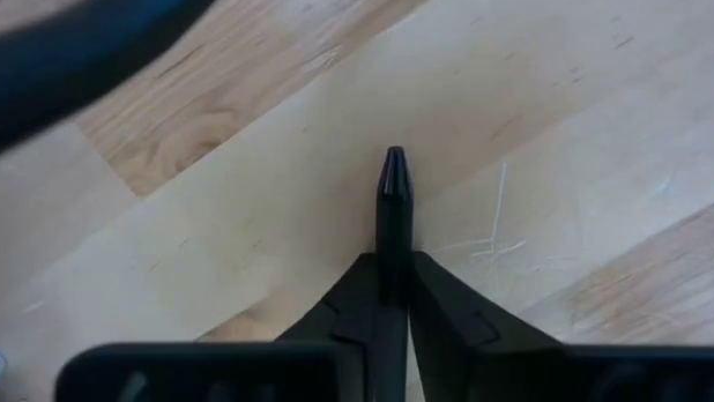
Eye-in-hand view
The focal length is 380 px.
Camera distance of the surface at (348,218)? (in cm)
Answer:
10.2 centimetres.
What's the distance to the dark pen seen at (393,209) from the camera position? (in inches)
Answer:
3.7 inches.
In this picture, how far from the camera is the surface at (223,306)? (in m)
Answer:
0.112 metres.
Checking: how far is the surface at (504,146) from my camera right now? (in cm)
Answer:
9.4 centimetres.
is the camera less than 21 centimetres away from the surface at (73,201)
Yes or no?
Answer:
Yes.
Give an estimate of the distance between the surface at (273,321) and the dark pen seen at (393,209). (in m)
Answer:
0.052 metres.
